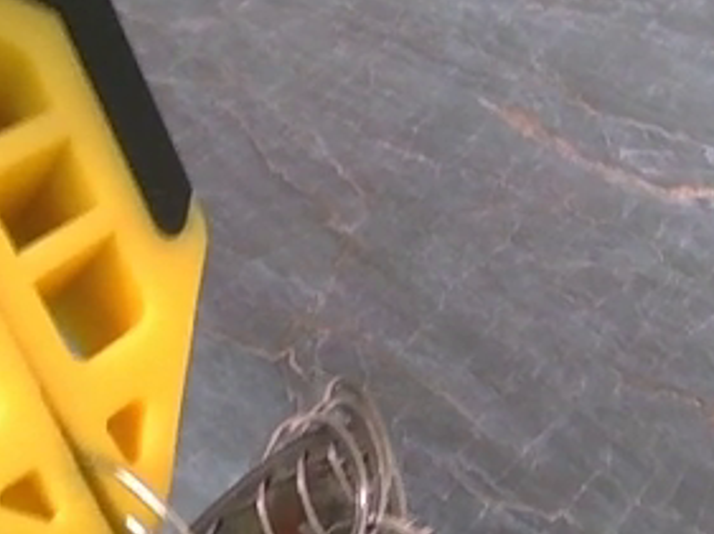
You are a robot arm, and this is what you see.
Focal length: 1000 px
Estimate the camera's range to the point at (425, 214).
About 397 mm
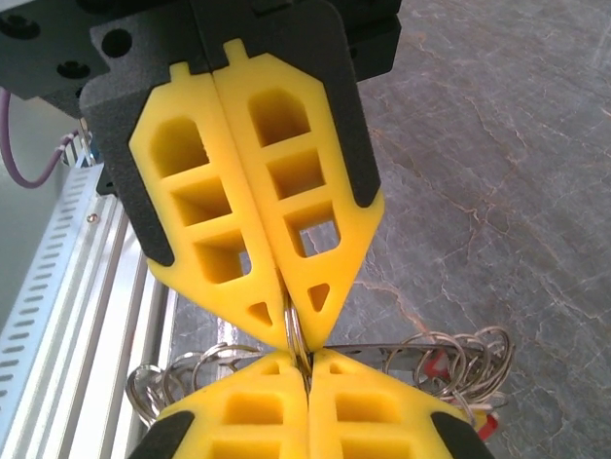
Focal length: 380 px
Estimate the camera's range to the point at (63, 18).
About 75 mm
